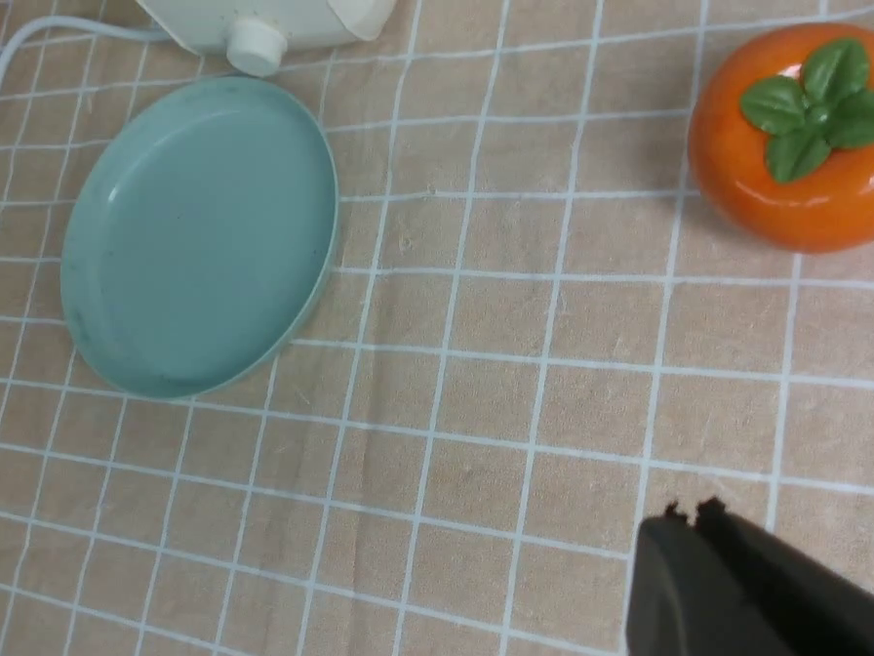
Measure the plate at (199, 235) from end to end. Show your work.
True size ≈ 18.5 cm
Opposite edges: (135, 394), (265, 82)
Apparent size = sqrt((265 - 135)^2 + (394 - 82)^2) = 338 px
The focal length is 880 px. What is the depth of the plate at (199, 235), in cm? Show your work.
Distance from the camera = focal length * true size / apparent size = 880 * 18.5 / 338 = 48.2 cm
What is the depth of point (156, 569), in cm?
47.5
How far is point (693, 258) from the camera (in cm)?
38.1
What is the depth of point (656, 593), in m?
0.09
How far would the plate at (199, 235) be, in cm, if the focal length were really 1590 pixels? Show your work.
Distance from the camera = focal length * true size / apparent size = 1590 * 18.5 / 338 = 87.0 cm
